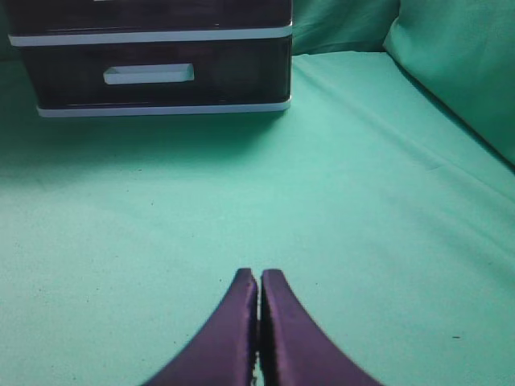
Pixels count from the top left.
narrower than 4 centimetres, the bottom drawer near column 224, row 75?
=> nope
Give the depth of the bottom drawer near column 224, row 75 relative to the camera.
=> 19.4 inches
